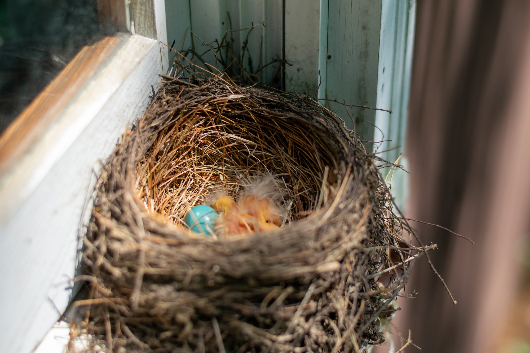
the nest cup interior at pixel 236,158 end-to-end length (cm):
12.1
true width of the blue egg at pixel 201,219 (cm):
1.7
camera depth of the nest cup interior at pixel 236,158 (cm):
38.6
